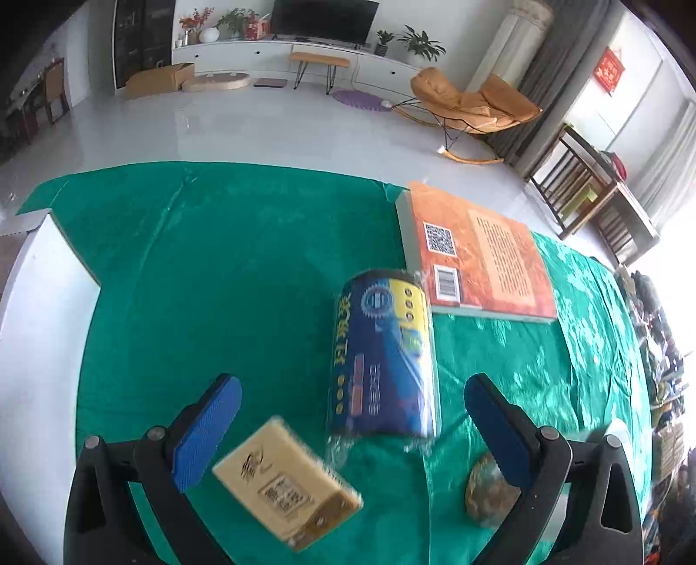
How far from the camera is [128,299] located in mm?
166

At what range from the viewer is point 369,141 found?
1400mm

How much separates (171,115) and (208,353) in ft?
6.505

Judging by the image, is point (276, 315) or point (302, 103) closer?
point (276, 315)

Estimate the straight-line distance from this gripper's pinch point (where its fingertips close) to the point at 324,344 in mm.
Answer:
69

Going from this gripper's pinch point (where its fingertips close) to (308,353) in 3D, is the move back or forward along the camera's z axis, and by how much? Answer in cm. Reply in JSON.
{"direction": "forward", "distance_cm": 6.0}

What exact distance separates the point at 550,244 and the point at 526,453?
465 millimetres

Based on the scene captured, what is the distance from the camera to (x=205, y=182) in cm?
24.2

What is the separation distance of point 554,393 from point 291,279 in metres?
0.306

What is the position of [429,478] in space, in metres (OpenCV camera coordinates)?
(0.059, 0.135, 0.163)

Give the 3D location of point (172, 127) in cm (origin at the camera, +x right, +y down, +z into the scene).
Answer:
(-111.1, -105.5, 112.0)

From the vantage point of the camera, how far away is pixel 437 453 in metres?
0.174

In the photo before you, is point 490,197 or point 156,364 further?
point 490,197

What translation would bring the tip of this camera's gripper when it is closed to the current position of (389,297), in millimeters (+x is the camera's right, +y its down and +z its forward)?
(23, -36, 37)

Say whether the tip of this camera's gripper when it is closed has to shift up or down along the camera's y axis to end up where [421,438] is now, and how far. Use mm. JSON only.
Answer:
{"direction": "down", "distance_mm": 45}

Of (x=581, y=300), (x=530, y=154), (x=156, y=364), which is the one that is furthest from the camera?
(x=530, y=154)

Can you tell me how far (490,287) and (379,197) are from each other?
0.524 ft

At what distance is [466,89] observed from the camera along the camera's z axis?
5.425 ft

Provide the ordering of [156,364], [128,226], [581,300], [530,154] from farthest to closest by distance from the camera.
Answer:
1. [530,154]
2. [581,300]
3. [128,226]
4. [156,364]

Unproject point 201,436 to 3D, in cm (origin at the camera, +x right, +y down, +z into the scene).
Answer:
(-4.9, 4.4, 6.8)

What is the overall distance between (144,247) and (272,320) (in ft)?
0.482

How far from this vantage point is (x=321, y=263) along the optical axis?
0.230 m

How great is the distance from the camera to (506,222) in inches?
12.06

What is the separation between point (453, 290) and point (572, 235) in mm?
2163

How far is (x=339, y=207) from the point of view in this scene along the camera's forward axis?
268mm

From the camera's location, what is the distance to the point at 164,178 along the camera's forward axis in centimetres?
23.1
